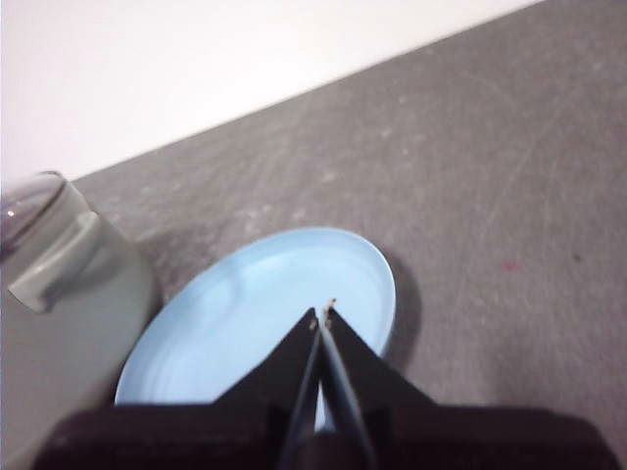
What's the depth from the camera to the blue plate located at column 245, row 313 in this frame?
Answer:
34.5 centimeters.
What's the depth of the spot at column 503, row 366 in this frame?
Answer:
22.8 centimeters.
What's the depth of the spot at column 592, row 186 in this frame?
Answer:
30.0 centimeters.
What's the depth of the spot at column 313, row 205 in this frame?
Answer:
44.2 centimeters.
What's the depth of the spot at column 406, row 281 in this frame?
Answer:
30.3 centimeters.
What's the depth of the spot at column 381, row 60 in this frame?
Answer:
72.7 centimeters.
